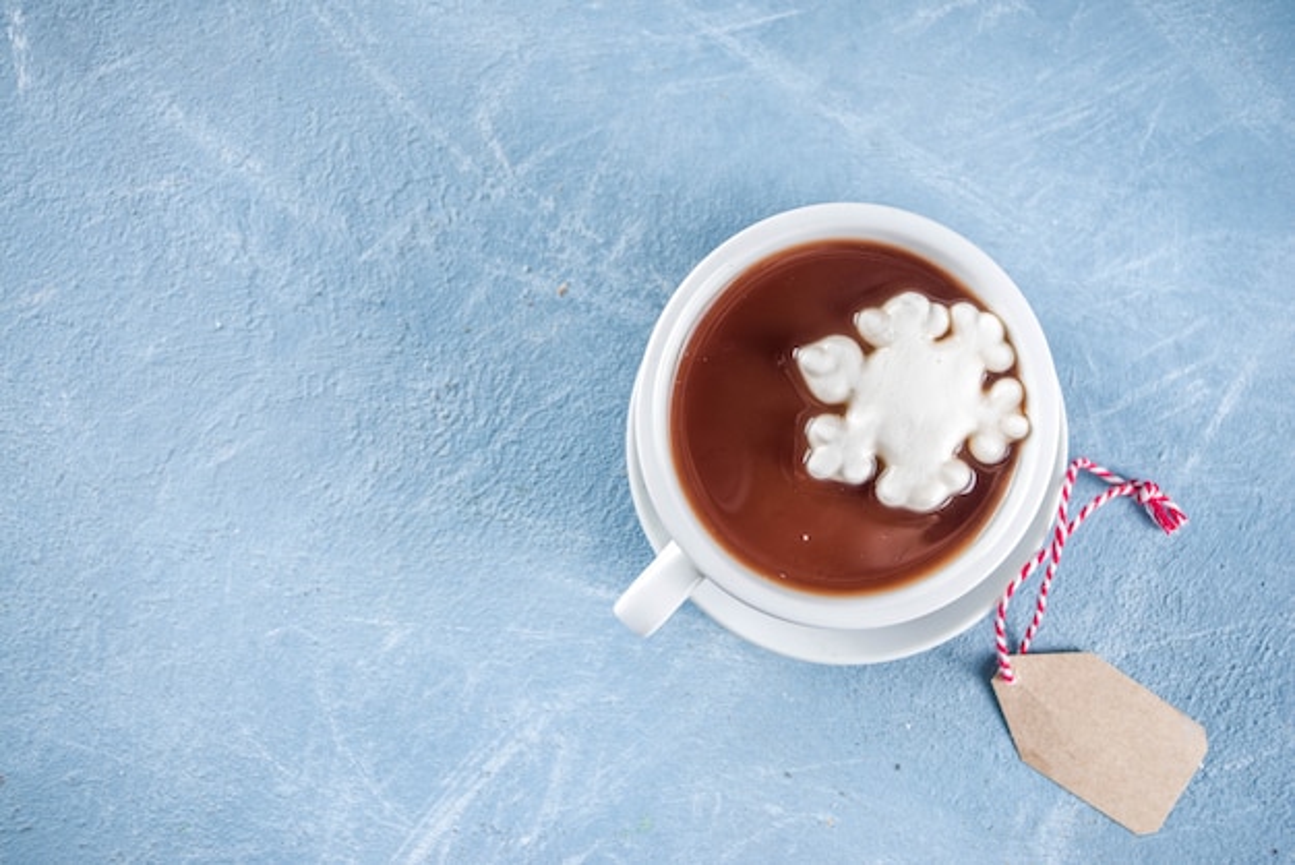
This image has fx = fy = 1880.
Operator: Need depth of the hot chocolate from the camera.
Robot: 44.8 cm
Operator: Compute the depth of the white saucer in camera coordinates.
Robot: 46.8 cm
Operator: Please estimate how far the hot chocolate at (782, 410) lies from the kraft paper tag at (1101, 735).
Robot: 12.7 cm
